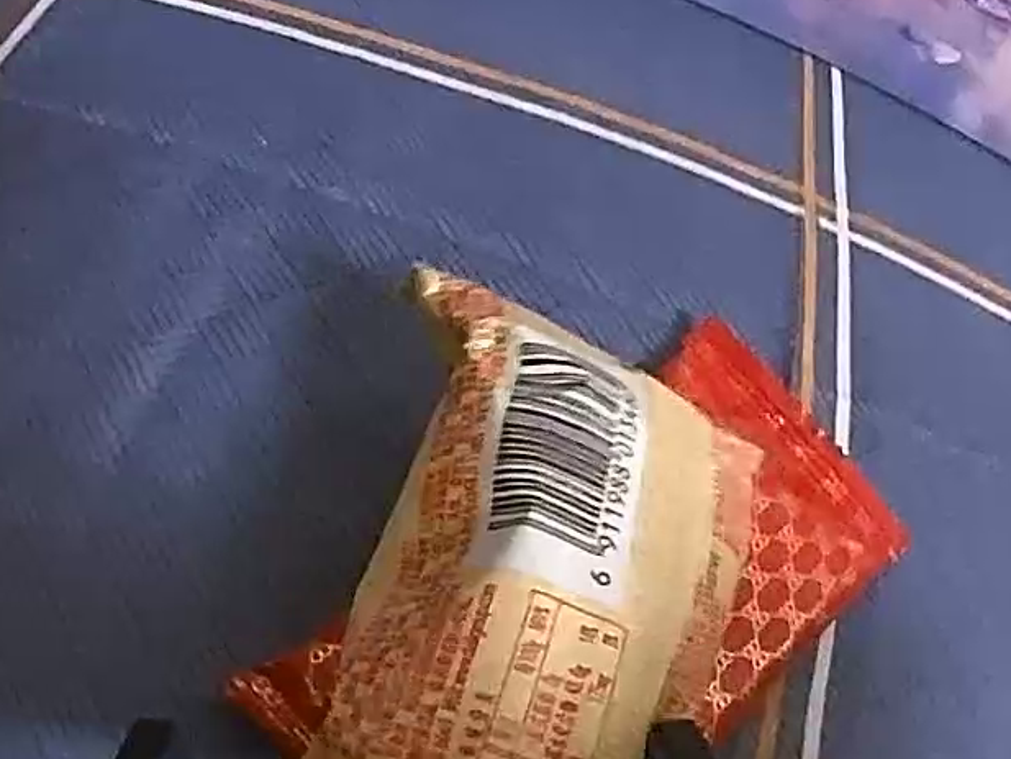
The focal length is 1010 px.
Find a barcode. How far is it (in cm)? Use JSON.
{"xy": [569, 428], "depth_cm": 13.8}
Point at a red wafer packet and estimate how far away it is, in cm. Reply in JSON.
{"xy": [823, 538], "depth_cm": 17.7}
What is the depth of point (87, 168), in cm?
19.1
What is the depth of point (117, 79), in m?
0.203
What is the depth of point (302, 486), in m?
0.170
